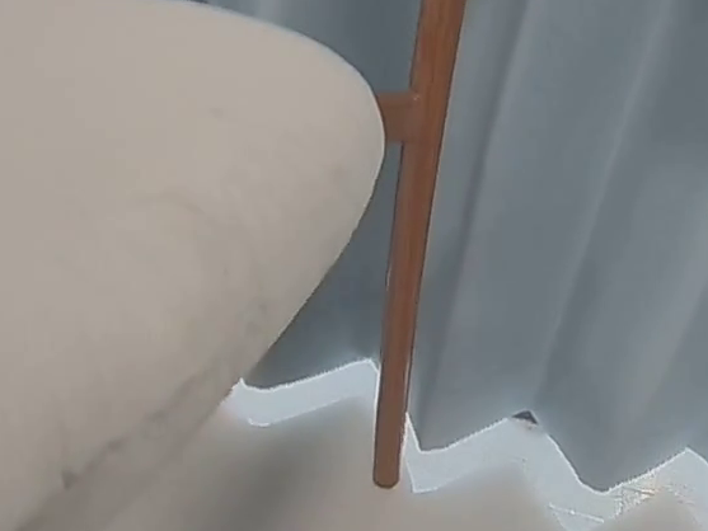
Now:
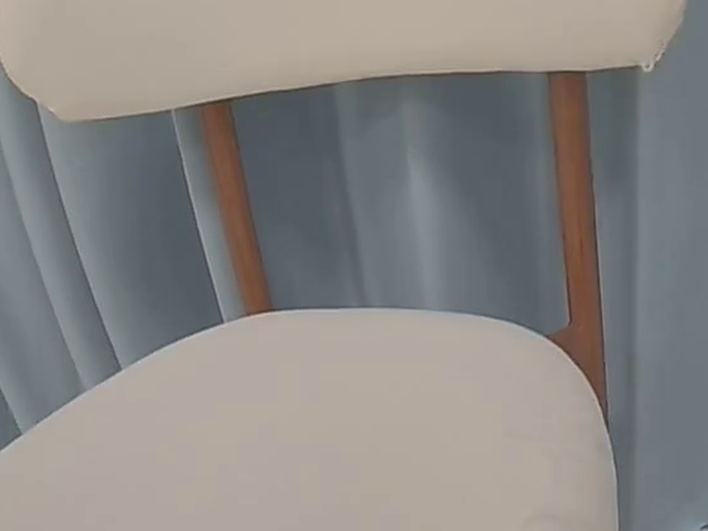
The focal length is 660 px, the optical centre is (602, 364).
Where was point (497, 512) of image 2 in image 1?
[118, 181]
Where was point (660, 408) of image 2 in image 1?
[502, 250]
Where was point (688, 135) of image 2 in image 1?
out of view
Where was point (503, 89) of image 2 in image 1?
out of view
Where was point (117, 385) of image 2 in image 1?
out of view
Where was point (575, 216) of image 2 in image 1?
out of view
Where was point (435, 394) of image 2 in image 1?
[158, 61]
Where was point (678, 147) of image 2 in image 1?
out of view
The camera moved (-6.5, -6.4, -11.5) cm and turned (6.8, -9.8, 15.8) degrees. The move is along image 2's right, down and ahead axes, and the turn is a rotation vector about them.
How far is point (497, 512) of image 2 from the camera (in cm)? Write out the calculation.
In image 1: (118, 181)
Lens distortion: too large to triangulate
Estimated depth ≈ 29.5 cm
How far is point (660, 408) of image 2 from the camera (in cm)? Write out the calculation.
In image 1: (502, 250)
Lens distortion: small
Corrected for the turn = (502, 250) rotated by (-6.8, 9.8, -15.8) degrees = (599, 345)
Disparity in y = 345 - 408 = -63 px
Pixels from centre = 345 - 364 = -19 px
Depth = (focal length × move down - pixels from centre × move ahead) / disparity = (660 × (-6.4) - (-19) × (-11.5)) / (-63) = (-4224 - 218.5) / (-63) = -4442.5 / (-63) = 70.5 cm
